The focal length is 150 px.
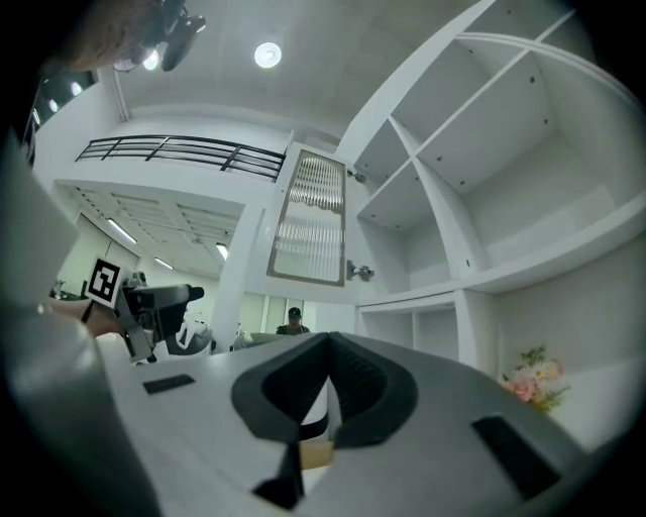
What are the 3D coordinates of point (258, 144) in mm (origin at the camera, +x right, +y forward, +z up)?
(-1291, 2360, 2144)

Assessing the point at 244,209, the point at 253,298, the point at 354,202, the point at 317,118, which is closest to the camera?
the point at 354,202

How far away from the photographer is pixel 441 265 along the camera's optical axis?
42.8cm

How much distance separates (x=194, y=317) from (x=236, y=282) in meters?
5.119

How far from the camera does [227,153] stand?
1.937 m

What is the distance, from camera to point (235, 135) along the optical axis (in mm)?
2215

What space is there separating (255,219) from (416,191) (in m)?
1.611

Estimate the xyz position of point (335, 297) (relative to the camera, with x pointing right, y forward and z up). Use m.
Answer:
(0.023, 0.403, -0.107)

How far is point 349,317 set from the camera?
0.912 metres

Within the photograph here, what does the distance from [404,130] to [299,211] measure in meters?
0.453

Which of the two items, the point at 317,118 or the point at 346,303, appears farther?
the point at 317,118

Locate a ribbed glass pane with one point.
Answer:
(311, 217)

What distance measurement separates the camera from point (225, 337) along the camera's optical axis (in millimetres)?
1098

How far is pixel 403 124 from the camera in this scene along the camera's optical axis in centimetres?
43.1

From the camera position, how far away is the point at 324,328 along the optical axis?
1.218m

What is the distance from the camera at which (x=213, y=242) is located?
9.808 feet

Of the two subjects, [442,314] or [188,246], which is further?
[188,246]

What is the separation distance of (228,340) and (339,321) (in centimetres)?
99.5
